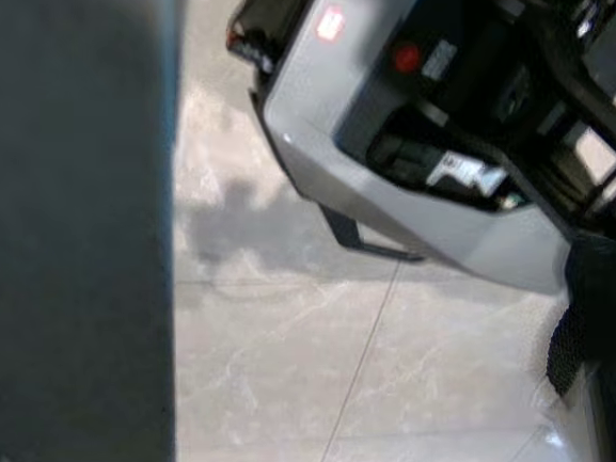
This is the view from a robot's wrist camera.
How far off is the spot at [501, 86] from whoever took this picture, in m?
Around 0.77 metres
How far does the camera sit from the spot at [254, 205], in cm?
Around 104 centimetres
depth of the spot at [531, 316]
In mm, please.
Around 1334 millimetres
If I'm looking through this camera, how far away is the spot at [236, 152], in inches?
Around 38 inches
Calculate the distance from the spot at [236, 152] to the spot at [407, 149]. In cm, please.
Around 28 centimetres
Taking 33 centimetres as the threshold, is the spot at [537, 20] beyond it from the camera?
Yes
